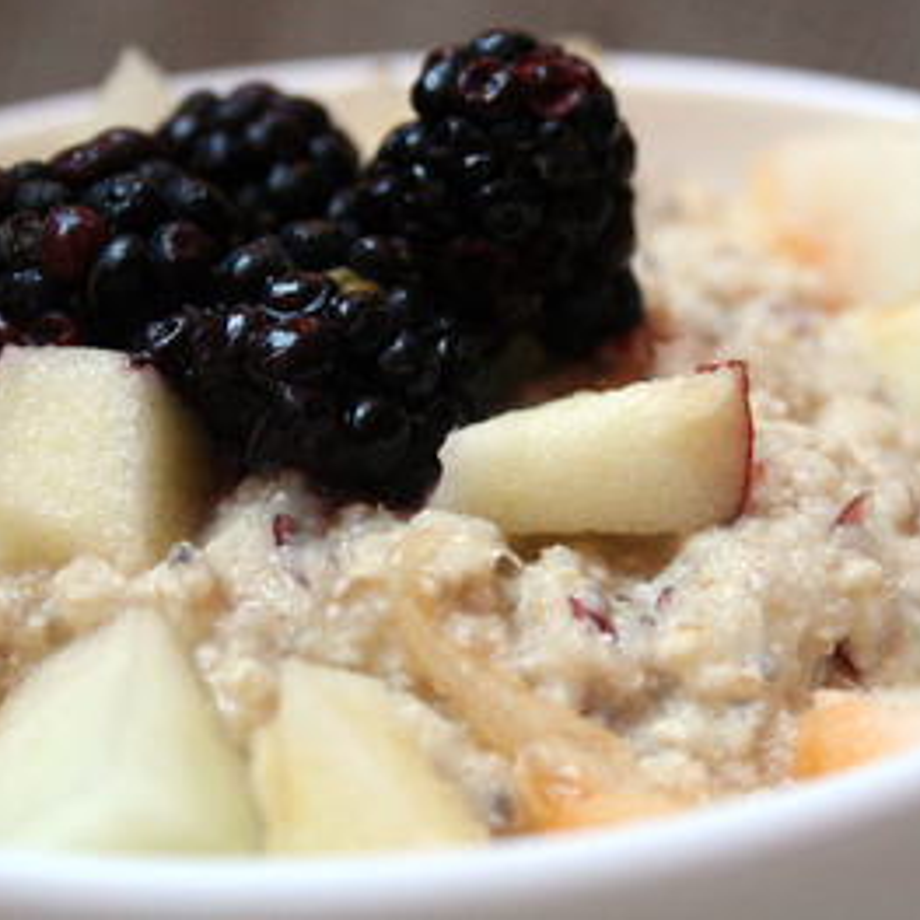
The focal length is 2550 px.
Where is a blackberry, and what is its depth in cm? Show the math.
Position in the image: (323, 365)
Edges: (173, 313), (470, 418)
Span in pixels = sqrt((470 - 173)^2 + (418 - 313)^2) = 315 px
True span ≈ 2.3 cm
Distance = focal length * true span / span in pixels = 2550 * 2.3 / 315 = 18.6 cm
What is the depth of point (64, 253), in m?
0.19
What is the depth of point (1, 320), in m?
0.19
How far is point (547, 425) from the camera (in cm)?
18.5
